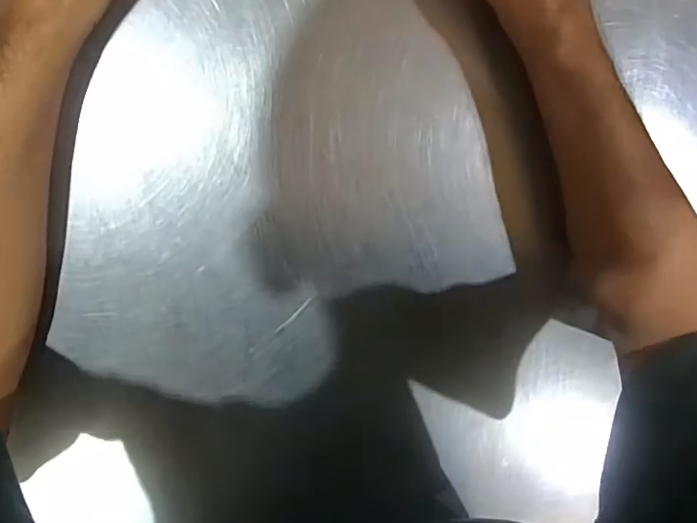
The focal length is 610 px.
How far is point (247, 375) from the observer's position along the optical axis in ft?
1.163

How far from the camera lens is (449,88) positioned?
1.051ft

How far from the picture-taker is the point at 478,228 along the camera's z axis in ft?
1.154

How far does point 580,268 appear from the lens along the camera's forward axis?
358 mm

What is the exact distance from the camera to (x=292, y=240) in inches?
13.13

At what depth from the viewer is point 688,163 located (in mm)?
389
